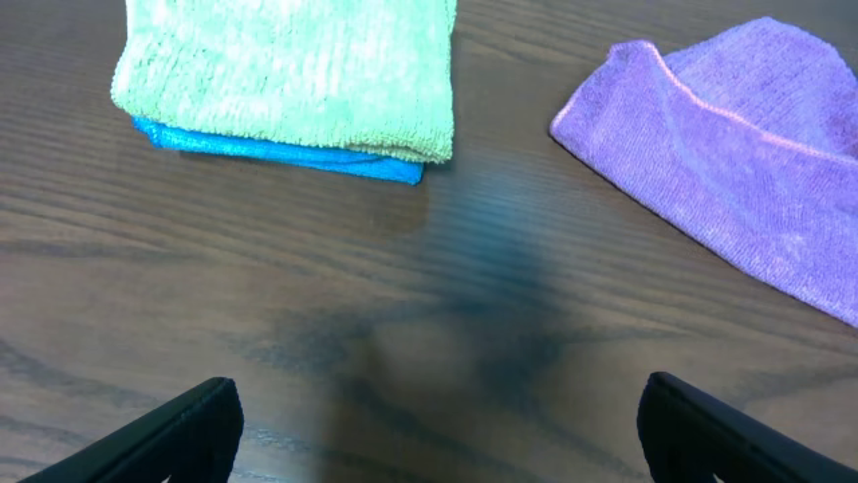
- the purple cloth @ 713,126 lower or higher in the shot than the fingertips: higher
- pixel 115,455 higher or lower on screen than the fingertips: lower
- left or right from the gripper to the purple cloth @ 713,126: right
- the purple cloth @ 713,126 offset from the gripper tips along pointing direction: 0.20 m
